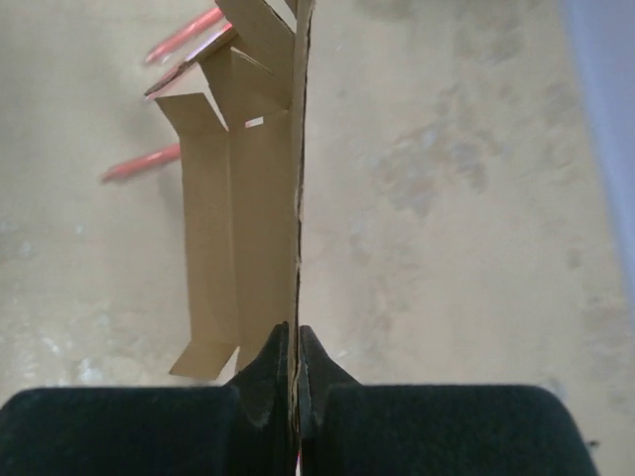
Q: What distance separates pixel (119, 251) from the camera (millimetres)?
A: 374 millimetres
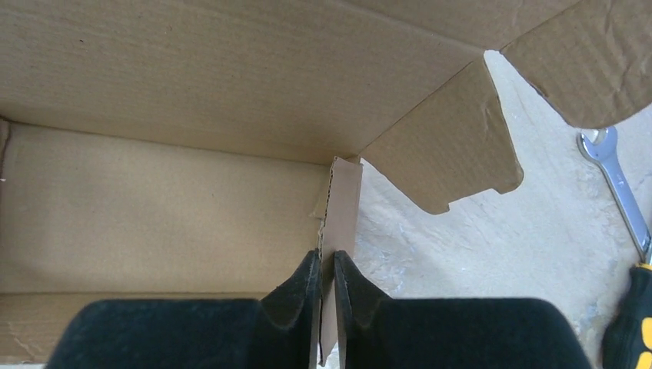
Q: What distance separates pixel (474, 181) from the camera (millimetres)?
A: 130 millimetres
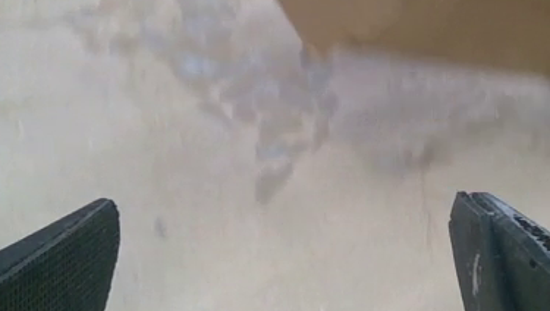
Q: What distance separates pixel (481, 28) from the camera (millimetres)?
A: 349 millimetres
